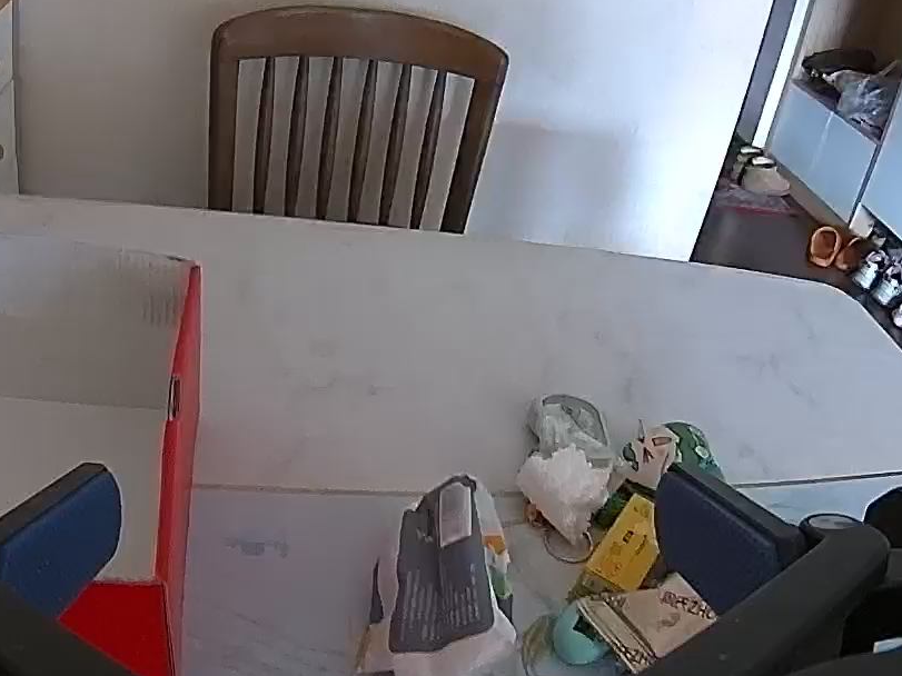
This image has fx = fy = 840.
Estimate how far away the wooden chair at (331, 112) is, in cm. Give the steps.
Real size ~ 44.1 cm
Edges: (209, 101), (492, 128)
Size in pixels = sqrt((492 - 209)**2 + (128 - 101)**2) = 284 px
Depth = focal length * real size / size in pixels = 840 * 44.1 / 284 = 130.4 cm
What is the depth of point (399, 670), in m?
0.346
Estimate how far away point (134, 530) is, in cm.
41.1
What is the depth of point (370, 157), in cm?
134.8
